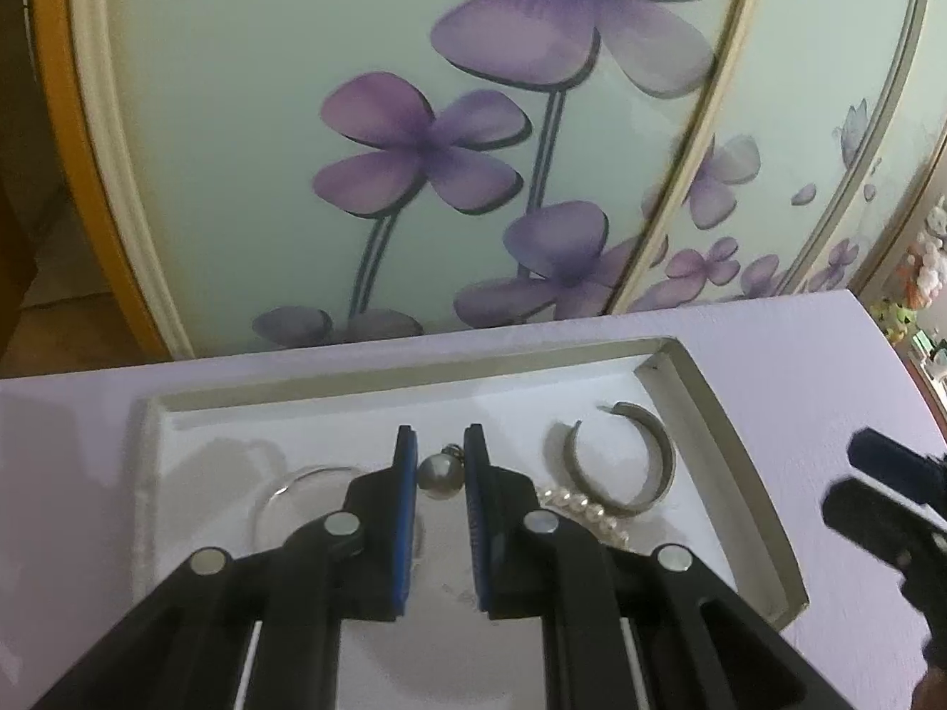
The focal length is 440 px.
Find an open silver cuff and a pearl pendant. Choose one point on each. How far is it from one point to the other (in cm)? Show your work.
Open silver cuff: at (620, 459), depth: about 21.6 cm
Pearl pendant: at (440, 473), depth: about 12.2 cm
Offset in the image plane: about 10.1 cm
Depth offset = 21.6 - 12.2 = 9.4 cm
Straight-line distance = sqrt(offset in the image plane^2 + depth offset^2) = sqrt(10.1^2 + 9.4^2) = 13.8 cm
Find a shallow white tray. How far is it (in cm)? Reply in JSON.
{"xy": [727, 438], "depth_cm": 20.8}
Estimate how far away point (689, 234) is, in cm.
81.0
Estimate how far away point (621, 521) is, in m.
0.192
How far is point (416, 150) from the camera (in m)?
0.511
